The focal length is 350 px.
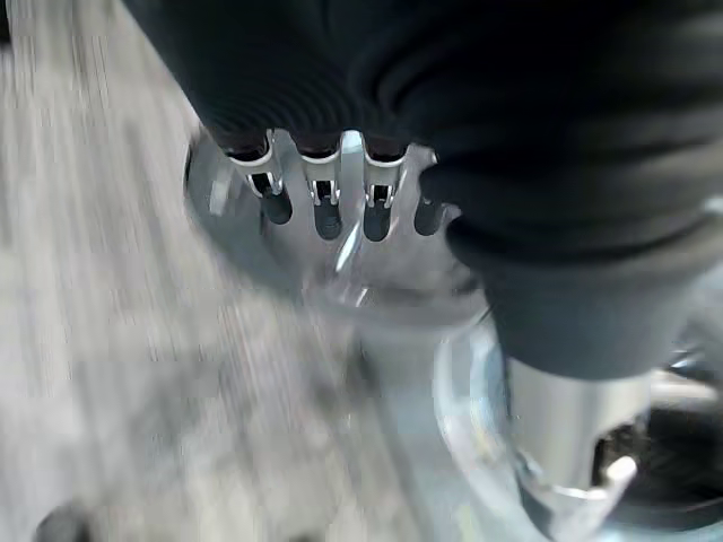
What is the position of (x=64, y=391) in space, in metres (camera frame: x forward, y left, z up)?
(0.496, 0.432, -0.141)

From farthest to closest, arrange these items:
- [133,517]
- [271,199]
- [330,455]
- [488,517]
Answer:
[330,455]
[488,517]
[133,517]
[271,199]

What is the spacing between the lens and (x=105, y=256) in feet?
1.98

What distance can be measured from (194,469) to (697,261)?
0.65 metres

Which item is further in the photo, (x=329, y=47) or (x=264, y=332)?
(x=264, y=332)

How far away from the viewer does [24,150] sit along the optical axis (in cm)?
59.9

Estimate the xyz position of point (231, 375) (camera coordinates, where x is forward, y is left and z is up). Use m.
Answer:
(0.637, 0.253, -0.151)

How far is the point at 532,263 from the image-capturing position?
2.31 inches

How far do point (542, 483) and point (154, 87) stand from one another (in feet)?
3.46

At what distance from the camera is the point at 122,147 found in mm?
709

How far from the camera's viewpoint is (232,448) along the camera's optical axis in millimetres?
586

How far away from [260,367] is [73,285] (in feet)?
1.06

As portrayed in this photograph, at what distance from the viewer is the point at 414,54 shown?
5.0cm

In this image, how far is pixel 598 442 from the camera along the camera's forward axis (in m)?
0.09

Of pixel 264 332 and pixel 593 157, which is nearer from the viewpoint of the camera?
pixel 593 157

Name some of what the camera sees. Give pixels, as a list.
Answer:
- door glass (338, 289)

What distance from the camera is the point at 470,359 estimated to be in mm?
577

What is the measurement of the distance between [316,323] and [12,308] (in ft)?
1.60
